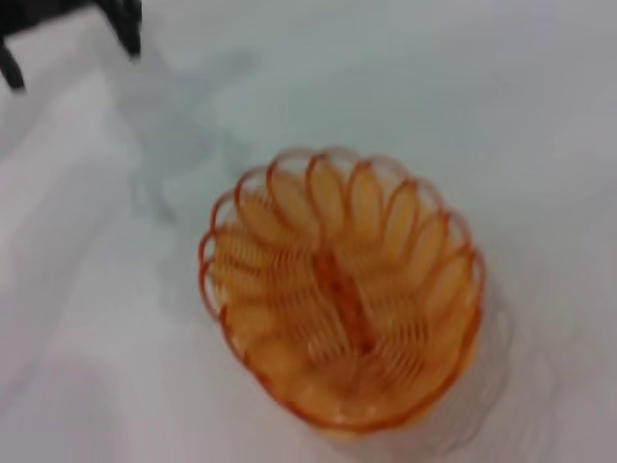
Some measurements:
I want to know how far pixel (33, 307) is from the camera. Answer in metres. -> Roughly 0.397 metres
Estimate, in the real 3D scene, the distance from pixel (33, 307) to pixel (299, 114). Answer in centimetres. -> Roughly 25.6 centimetres
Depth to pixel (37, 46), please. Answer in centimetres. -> Roughly 66.9 centimetres
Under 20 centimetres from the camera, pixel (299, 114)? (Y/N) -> N
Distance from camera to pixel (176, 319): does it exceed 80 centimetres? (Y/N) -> N
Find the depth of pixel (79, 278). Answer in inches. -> Roughly 16.1 inches
